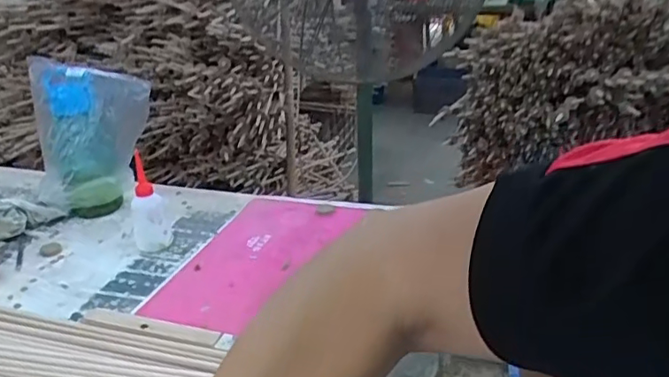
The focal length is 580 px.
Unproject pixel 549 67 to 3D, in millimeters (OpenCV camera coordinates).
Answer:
(563, -317, 1516)

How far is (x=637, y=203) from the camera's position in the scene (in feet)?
0.704

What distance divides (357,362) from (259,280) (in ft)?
2.075

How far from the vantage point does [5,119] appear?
1.829 metres

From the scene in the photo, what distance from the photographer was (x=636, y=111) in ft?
4.799

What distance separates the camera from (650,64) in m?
1.437

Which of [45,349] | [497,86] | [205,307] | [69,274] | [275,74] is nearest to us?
[45,349]

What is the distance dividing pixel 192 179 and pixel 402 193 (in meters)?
1.275

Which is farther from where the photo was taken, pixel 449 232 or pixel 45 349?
pixel 45 349

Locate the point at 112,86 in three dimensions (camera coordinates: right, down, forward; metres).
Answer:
(-0.400, -0.184, 1.041)

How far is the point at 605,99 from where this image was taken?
1.443m

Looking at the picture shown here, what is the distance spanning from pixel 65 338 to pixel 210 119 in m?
0.901

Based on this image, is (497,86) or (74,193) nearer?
(74,193)

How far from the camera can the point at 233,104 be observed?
153.8 cm

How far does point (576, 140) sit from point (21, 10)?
63.48 inches

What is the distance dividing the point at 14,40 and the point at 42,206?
2.948 feet

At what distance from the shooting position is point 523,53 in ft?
5.004

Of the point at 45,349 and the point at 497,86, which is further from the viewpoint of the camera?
the point at 497,86

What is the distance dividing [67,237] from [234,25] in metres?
0.741

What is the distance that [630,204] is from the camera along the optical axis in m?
0.216

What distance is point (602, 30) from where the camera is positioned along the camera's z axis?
1.420 m

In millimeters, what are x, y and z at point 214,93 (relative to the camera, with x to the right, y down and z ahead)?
(-318, -252, 1531)

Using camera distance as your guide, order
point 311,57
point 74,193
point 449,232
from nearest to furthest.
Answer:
point 449,232 → point 74,193 → point 311,57
